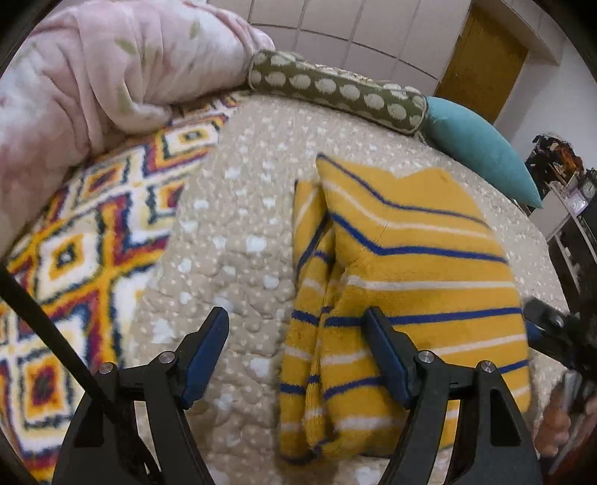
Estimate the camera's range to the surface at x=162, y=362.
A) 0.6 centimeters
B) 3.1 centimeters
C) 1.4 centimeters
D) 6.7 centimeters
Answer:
D
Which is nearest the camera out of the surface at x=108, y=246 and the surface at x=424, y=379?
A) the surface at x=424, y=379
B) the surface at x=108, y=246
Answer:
A
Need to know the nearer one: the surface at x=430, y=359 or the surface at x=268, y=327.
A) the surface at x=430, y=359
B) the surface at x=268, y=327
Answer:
A
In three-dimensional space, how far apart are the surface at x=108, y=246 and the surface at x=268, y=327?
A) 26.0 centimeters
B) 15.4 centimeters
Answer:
B
